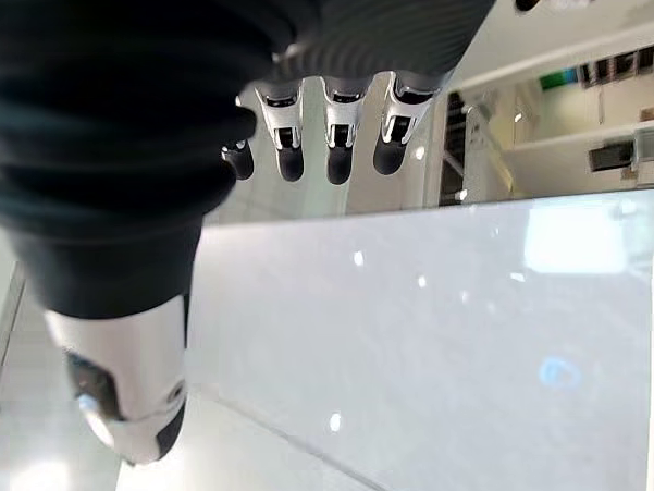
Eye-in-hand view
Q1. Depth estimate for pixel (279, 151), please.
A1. About 18.3 cm.

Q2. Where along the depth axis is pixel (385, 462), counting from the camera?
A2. Maybe 71.4 cm.

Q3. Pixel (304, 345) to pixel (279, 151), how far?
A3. I get 80.0 cm.

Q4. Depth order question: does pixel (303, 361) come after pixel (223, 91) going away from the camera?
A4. Yep

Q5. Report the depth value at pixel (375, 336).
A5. Close to 80.8 cm.

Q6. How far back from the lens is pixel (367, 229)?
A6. 91.0 cm, roughly.

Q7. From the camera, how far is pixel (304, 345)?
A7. Estimated at 91.5 cm.

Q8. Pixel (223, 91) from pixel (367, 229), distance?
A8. approx 86.6 cm

